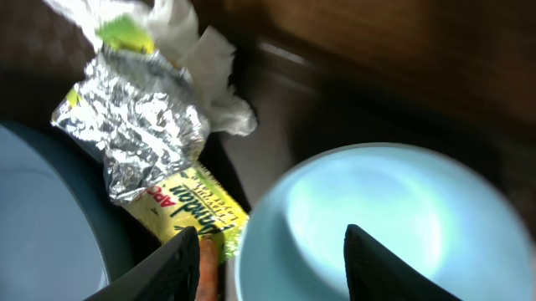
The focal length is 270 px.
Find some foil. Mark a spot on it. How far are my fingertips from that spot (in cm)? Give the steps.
Where the fingertips would meet: at (264, 248), depth ≈ 9.5 cm
Foil: at (131, 116), depth ≈ 12.8 cm
Forward = object depth - fingertip depth = 12.8 - 9.5 = 3.3 cm
Right of the fingertips ≈ -6.4 cm
Down from the fingertips ≈ -5.0 cm
Straight-line distance = √(forward² + right² + down²) = √(3.3² + (-6.4)² + (-5.0)²) = 8.8 cm
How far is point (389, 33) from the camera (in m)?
0.151
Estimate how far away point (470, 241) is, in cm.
12.6
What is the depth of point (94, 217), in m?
0.138
